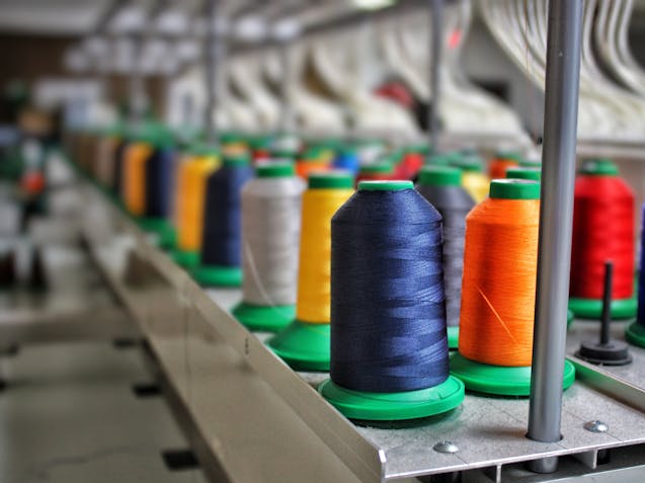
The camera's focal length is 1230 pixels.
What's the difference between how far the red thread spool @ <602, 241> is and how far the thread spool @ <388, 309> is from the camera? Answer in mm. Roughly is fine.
Roughly 181 millimetres farther from the camera.
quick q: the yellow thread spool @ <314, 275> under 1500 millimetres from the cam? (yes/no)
Yes.
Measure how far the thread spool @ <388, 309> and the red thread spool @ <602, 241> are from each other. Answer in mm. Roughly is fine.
Around 231 millimetres.
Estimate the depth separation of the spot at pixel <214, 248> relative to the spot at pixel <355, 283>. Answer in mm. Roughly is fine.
The spot at pixel <214, 248> is farther by 312 millimetres.
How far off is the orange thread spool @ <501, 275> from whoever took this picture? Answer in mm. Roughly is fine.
Estimated at 647 millimetres.
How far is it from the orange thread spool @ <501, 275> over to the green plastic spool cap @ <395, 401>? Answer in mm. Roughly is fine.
roughly 91 millimetres
